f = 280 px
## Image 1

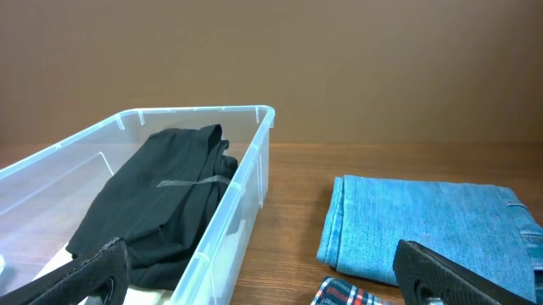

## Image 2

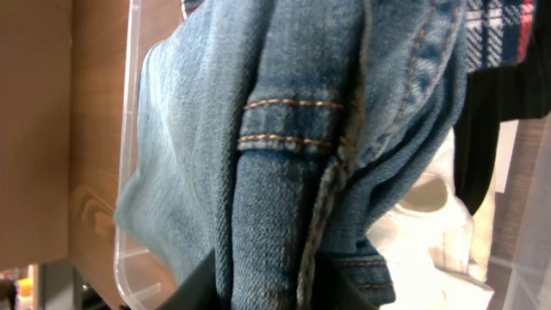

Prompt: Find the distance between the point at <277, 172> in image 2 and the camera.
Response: Its depth is about 6.3 centimeters.

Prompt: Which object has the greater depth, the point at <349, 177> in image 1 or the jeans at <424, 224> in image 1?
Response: I think the point at <349, 177> in image 1.

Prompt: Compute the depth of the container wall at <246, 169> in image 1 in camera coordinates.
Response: The container wall at <246, 169> in image 1 sits about 27.1 centimeters away.

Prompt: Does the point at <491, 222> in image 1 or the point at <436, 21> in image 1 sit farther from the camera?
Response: Looks like the point at <436, 21> in image 1.

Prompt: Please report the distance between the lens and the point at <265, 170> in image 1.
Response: Around 42.1 centimeters.

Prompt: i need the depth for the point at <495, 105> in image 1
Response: Around 53.2 centimeters.

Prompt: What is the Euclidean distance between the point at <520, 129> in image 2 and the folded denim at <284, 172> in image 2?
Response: I'd say 18.4 centimeters.

